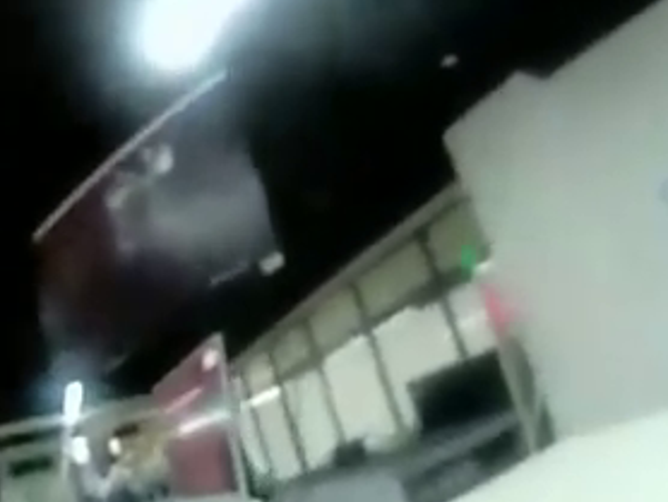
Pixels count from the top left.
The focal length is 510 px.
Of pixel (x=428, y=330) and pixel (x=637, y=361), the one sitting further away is pixel (x=428, y=330).
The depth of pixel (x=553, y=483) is 73 cm.
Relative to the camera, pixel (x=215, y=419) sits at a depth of 68 cm.
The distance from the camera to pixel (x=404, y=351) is 440 cm.
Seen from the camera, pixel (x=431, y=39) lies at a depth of 255 cm.
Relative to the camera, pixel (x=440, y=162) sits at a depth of 368 cm.
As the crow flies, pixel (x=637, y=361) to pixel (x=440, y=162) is 201 cm.
